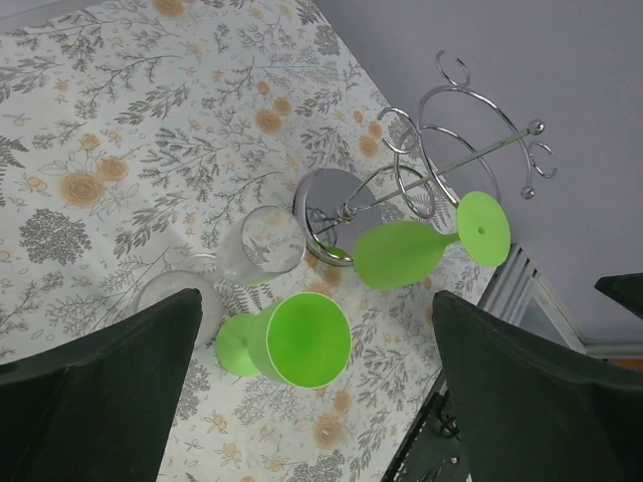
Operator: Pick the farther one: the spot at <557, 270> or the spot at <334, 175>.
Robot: The spot at <557, 270>.
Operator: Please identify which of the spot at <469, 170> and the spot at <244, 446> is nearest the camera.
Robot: The spot at <244, 446>.
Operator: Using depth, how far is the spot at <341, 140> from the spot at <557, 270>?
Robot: 530 mm.
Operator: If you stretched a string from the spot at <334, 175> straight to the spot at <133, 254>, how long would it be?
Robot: 299 mm.
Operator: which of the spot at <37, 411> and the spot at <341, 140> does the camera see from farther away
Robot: The spot at <341, 140>.
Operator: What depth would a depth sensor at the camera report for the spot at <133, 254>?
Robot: 435 mm.
